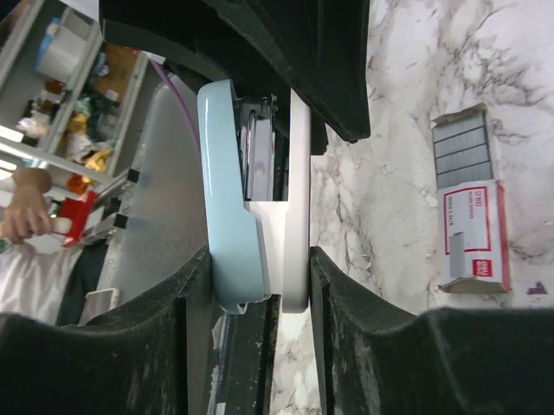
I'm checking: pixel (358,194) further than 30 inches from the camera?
no
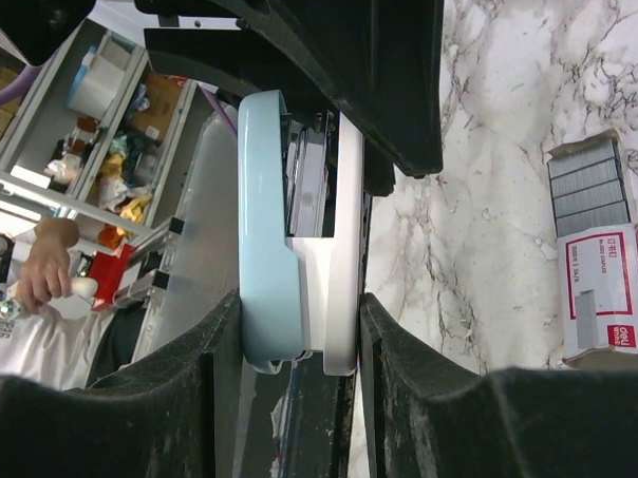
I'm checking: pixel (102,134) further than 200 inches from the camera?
no
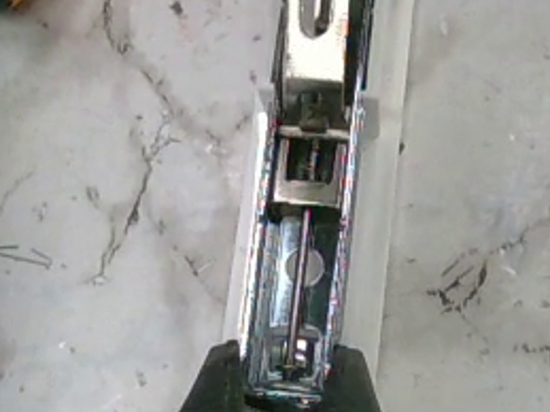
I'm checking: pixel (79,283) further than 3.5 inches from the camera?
yes
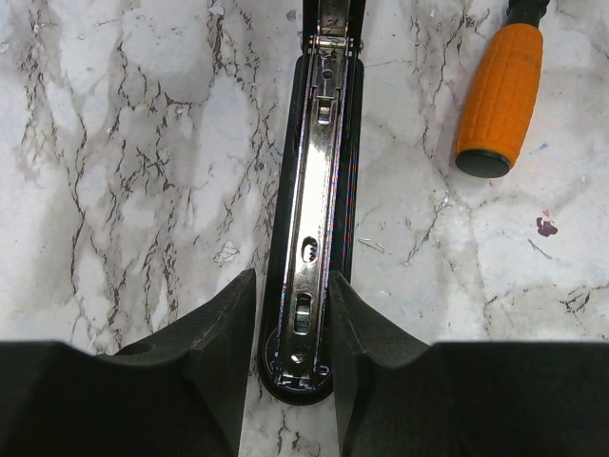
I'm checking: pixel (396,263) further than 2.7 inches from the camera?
yes
